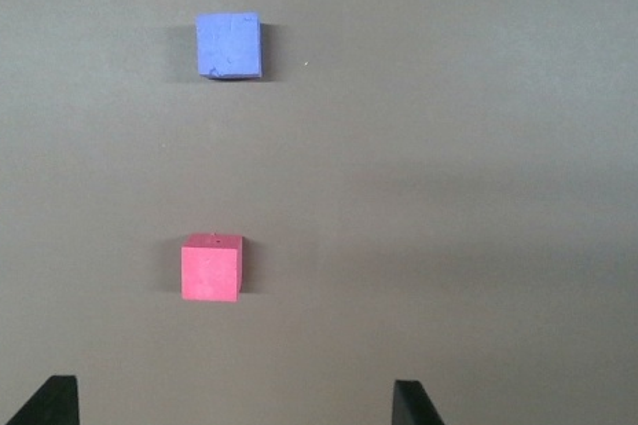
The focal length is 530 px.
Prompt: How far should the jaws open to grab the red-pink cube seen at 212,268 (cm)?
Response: That'd be about 7 centimeters.

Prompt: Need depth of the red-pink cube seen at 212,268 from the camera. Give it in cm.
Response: Estimated at 57 centimeters.

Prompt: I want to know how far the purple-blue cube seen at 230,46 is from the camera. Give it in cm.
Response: About 53 centimeters from the camera.

